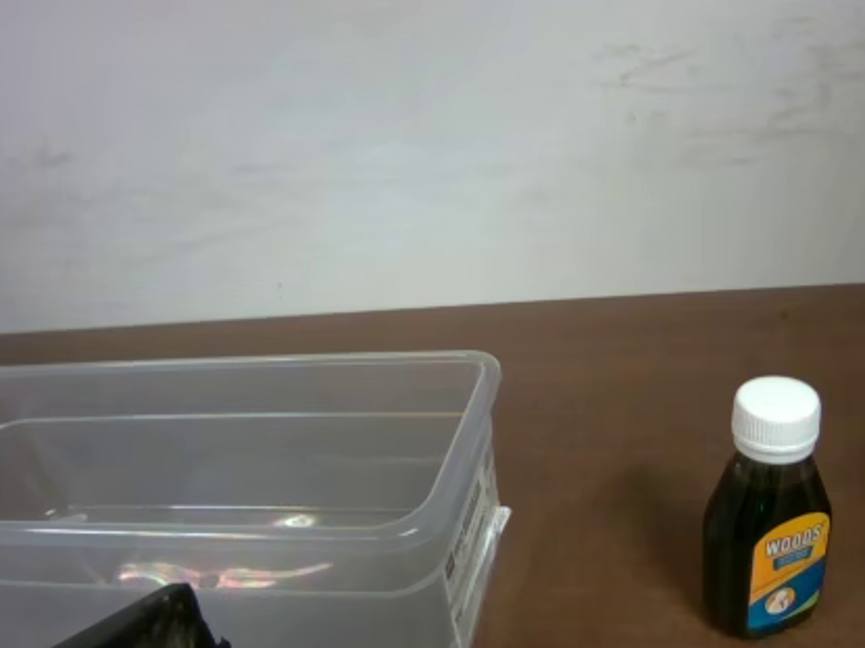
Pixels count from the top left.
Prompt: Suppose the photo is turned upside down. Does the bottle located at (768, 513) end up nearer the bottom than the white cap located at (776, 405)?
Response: no

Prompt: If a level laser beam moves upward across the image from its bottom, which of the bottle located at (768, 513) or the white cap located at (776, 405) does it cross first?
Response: the bottle

